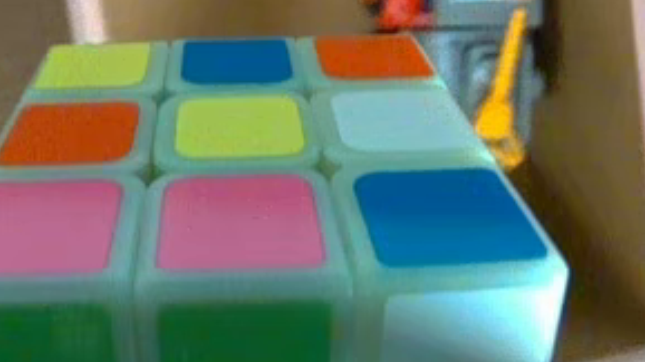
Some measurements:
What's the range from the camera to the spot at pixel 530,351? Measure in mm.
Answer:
72
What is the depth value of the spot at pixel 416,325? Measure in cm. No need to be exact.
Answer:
7
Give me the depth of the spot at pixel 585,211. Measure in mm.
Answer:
305
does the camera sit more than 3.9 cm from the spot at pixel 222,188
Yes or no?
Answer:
yes
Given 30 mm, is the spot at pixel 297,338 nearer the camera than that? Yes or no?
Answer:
no
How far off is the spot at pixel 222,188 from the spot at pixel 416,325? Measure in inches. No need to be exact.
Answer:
1
